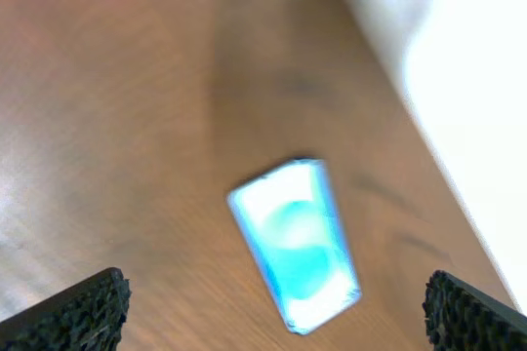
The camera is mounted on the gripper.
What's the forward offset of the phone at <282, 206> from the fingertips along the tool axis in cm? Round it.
15
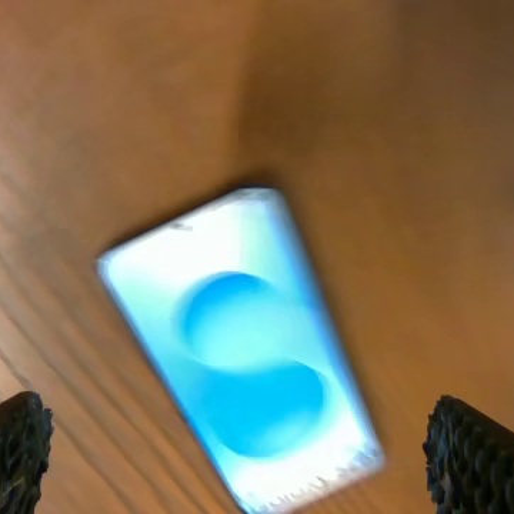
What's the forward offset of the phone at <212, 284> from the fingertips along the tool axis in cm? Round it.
9
